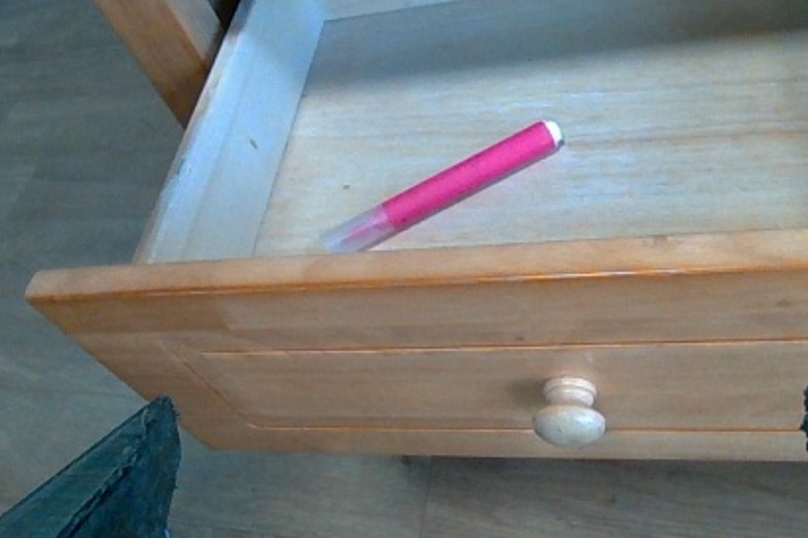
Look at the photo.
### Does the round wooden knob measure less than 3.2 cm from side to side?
yes

